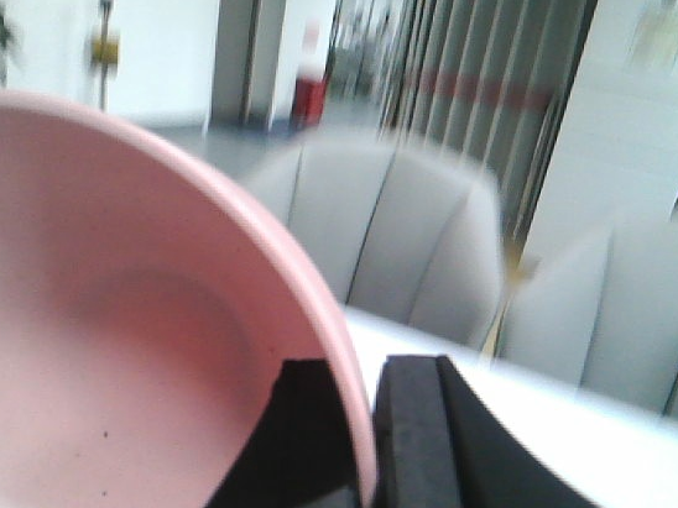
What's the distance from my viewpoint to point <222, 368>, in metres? 0.164 m
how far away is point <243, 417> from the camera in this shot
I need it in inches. 6.5 in
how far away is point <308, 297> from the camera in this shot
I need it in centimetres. 10.2 cm
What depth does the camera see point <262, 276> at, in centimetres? 13.9 cm
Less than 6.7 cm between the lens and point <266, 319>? No
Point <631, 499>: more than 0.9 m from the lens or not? No
